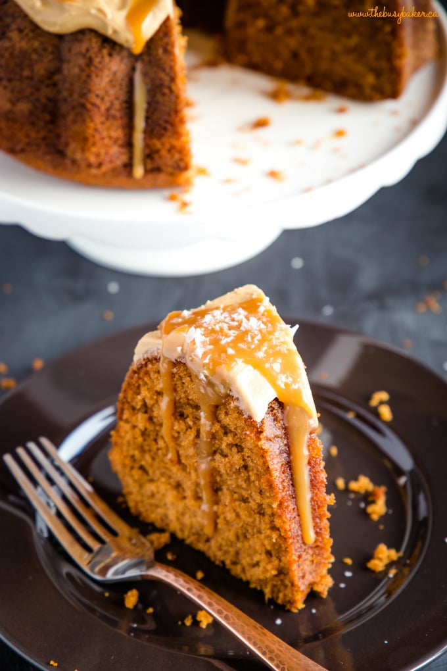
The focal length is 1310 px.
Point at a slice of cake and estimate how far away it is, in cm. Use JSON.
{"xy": [228, 443], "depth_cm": 42.0}
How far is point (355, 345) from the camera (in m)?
0.51
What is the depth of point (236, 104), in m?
0.56
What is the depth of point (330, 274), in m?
0.63
